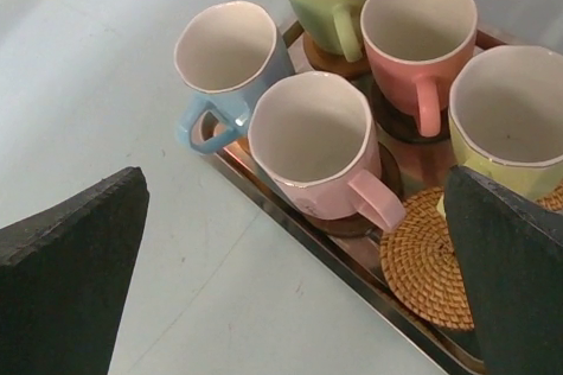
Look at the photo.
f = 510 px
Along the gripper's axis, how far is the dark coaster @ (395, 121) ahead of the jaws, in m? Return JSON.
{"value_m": 0.198}
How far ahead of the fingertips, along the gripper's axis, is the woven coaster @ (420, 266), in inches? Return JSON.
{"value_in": 2.9}
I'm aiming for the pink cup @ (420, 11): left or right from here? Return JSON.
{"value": "right"}
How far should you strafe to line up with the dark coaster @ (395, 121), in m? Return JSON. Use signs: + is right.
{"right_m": 0.086}
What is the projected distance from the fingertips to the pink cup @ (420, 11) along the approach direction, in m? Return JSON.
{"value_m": 0.232}
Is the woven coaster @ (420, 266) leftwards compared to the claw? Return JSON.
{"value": false}
